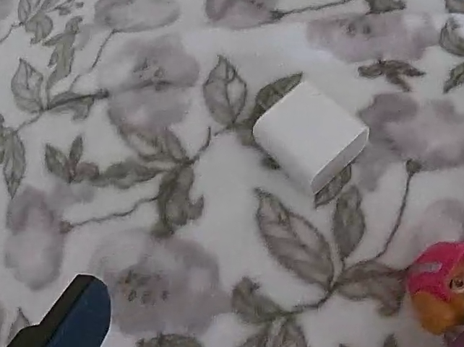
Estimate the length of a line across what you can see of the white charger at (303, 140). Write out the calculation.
True size: about 4.1 cm
Edge pixels: (280, 165), (339, 105)
Apparent size = sqrt((339 - 280)^2 + (165 - 105)^2) = 84 px
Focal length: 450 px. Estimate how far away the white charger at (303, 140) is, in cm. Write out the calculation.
Depth = focal length * true size / apparent size = 450 * 4.1 / 84 = 22.0 cm
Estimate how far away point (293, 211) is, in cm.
22.1
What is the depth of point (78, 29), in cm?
28.3
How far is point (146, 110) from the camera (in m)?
0.250
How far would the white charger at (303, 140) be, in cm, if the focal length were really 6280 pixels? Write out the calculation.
Depth = focal length * true size / apparent size = 6280 * 4.1 / 84 = 306.5 cm
